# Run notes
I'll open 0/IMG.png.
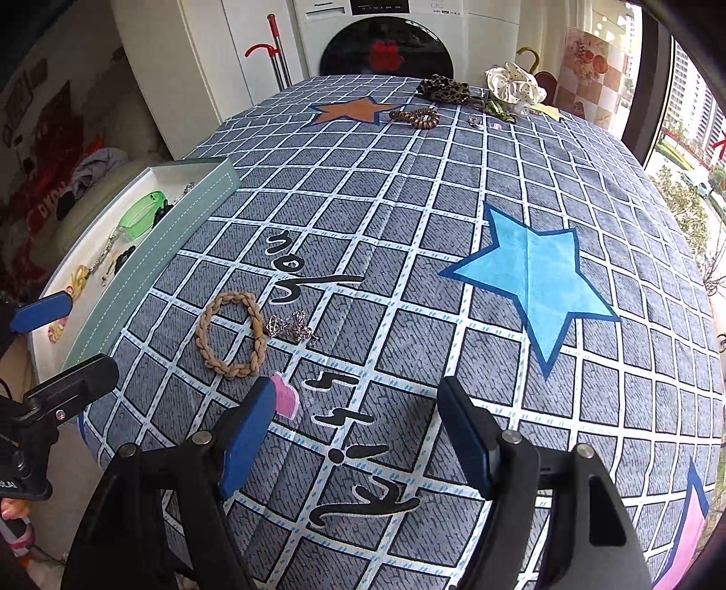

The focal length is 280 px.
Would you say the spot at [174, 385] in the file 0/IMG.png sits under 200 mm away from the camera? Yes
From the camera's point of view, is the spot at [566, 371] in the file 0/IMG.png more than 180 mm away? No
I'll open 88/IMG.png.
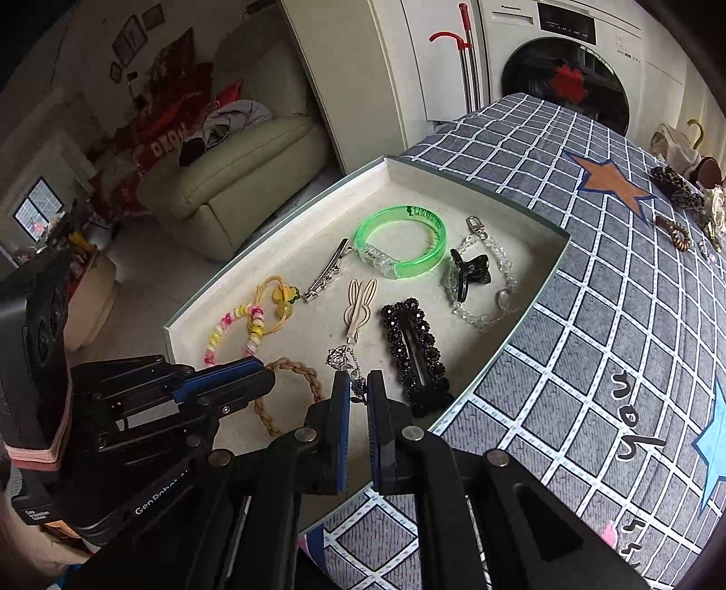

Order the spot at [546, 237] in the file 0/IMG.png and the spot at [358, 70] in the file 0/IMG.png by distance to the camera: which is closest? The spot at [546, 237] in the file 0/IMG.png
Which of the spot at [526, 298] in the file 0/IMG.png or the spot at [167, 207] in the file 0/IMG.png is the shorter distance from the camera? The spot at [526, 298] in the file 0/IMG.png
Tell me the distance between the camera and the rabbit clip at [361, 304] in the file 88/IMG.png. Approx. 210 mm
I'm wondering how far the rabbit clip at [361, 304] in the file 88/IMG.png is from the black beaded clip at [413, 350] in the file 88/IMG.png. Approx. 56 mm
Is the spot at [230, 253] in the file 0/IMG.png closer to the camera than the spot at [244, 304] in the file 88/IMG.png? Yes
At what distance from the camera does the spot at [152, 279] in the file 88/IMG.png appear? Approx. 1370 mm
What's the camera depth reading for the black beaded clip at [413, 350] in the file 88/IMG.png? Approx. 176 mm
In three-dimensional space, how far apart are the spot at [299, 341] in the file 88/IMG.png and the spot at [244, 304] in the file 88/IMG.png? Approx. 66 mm
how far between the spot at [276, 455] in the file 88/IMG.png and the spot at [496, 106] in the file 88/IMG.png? Approx. 600 mm
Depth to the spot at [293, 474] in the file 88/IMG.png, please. Approx. 63 mm
